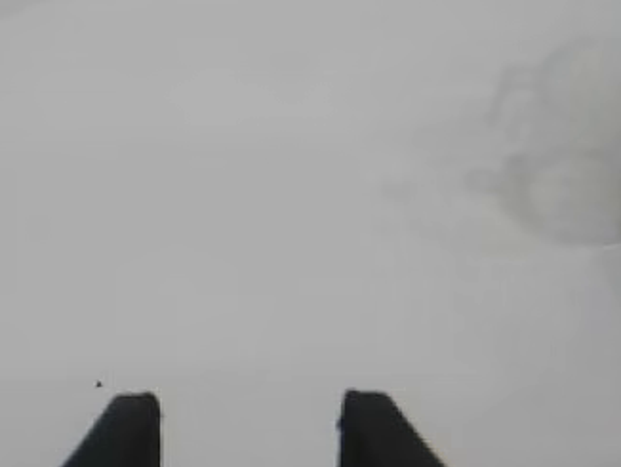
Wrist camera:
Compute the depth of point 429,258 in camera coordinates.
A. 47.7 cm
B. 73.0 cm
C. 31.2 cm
A.
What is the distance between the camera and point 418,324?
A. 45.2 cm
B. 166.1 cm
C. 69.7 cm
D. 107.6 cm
A.
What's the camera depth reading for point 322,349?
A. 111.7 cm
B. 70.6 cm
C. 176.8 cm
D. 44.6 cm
D.
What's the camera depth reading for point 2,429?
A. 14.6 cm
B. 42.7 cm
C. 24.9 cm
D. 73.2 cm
B.
